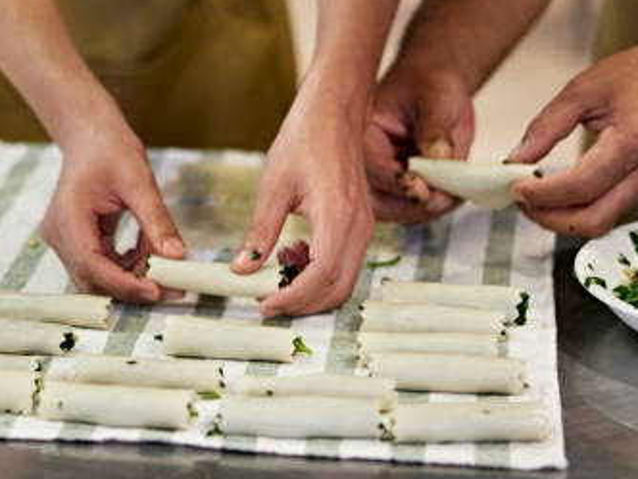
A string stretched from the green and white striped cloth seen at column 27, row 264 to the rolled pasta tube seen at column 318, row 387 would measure 0.8 ft.
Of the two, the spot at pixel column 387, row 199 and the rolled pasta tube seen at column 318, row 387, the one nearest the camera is the rolled pasta tube seen at column 318, row 387.
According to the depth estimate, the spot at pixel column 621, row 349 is 4.2 ft from the camera.
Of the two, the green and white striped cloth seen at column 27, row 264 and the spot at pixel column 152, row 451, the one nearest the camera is the spot at pixel column 152, row 451.
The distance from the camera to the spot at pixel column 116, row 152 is 4.4 ft.
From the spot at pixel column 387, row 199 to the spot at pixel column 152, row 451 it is 1.0 ft.
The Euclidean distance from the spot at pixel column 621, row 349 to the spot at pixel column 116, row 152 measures 1.0 ft.
